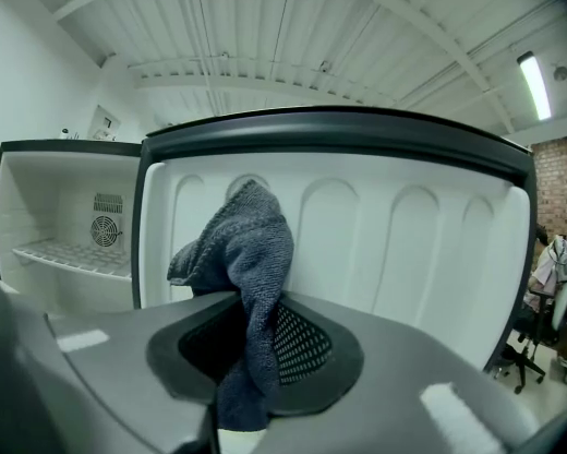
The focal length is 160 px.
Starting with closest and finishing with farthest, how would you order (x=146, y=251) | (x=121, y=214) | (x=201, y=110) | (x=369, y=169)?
(x=369, y=169)
(x=146, y=251)
(x=121, y=214)
(x=201, y=110)

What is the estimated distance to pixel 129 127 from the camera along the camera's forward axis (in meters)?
1.530

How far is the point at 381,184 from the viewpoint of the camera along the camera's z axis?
0.102 metres

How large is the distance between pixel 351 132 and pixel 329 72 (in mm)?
2355

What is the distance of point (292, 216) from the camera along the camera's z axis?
116 millimetres

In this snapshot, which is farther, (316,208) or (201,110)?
(201,110)

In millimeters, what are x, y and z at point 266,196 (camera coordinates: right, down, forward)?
(-11, -20, 106)

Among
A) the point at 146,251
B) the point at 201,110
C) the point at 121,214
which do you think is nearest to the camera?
the point at 146,251

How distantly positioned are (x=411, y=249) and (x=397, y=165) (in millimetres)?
57

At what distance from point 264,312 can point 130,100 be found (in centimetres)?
308.6

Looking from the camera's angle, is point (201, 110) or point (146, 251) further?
point (201, 110)

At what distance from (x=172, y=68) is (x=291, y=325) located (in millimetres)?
2856

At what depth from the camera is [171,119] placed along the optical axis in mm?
2597

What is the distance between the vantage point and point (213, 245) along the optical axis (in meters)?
0.097

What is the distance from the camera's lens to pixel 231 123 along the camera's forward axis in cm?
10.8

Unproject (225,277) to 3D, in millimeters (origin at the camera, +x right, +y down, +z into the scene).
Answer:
(-37, 33, 100)

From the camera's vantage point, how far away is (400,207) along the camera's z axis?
0.101 m

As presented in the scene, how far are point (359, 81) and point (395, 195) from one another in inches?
98.97

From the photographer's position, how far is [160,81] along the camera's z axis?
1.415 meters

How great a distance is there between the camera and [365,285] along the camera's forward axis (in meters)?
0.109

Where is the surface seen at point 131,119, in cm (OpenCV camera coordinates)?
(-222.0, -156.2, 151.3)

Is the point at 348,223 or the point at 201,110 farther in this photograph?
the point at 201,110

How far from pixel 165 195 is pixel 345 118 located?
0.552 ft
